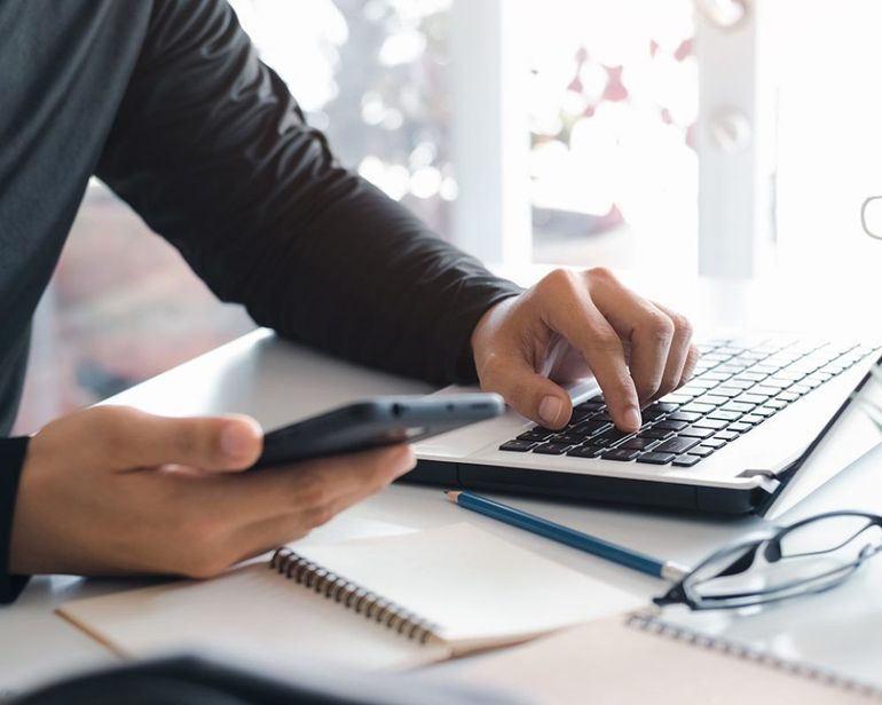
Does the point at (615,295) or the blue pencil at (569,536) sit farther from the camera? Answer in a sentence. Depth comparison of the point at (615,295) and the blue pencil at (569,536): the farther is the point at (615,295).
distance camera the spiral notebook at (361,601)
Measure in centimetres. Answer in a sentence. From the lens, the spiral notebook at (361,601) is about 84.6 centimetres away.
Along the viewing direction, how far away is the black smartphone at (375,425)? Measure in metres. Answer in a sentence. The estimated depth of the black smartphone at (375,425) from the camera is 0.797 metres.
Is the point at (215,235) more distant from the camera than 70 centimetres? yes
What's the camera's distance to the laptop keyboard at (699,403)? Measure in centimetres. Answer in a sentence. The laptop keyboard at (699,403) has a depth from the camera of 108.5 centimetres.
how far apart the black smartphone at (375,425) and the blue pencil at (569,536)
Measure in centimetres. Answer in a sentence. The distance from the black smartphone at (375,425) to the blue pencil at (569,536) is 16.1 centimetres.
